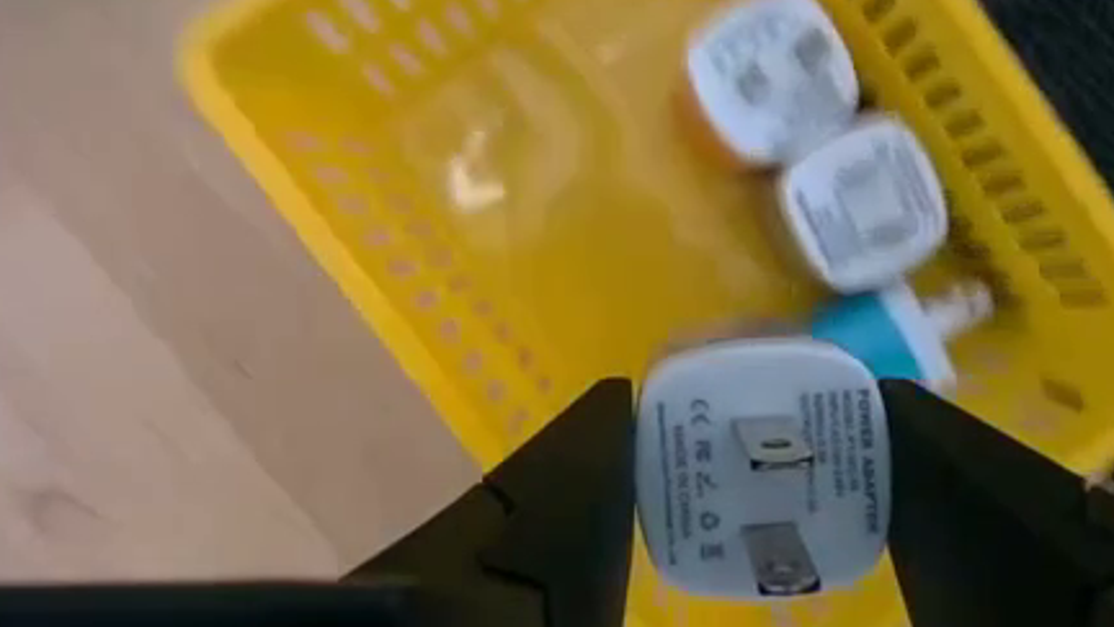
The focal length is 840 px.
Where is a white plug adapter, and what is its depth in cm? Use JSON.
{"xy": [762, 478], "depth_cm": 9.5}
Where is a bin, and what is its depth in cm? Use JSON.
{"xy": [488, 138], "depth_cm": 19.1}
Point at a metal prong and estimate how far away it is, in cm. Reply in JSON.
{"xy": [785, 561], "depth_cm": 9.5}
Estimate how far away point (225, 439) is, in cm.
18.9
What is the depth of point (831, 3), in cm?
17.3
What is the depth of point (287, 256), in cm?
18.9
